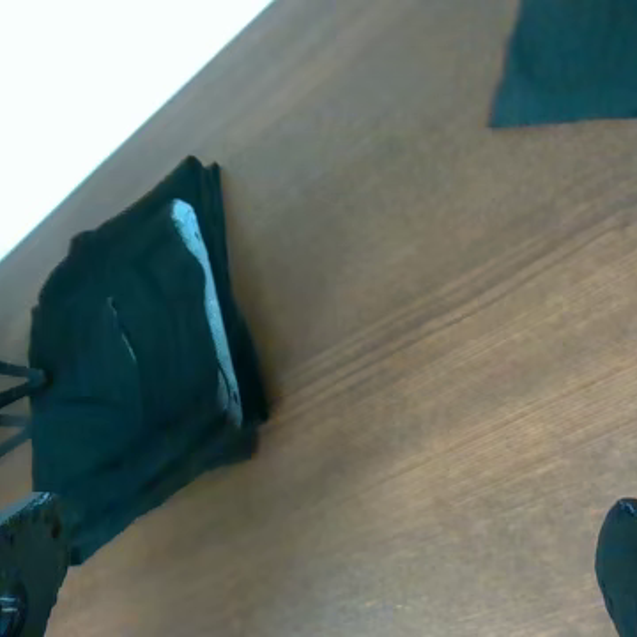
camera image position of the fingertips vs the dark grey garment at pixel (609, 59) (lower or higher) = Lower
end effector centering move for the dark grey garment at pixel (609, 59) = Right 17.4 cm, up 7.0 cm
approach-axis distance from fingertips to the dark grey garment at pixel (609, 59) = 32.6 cm
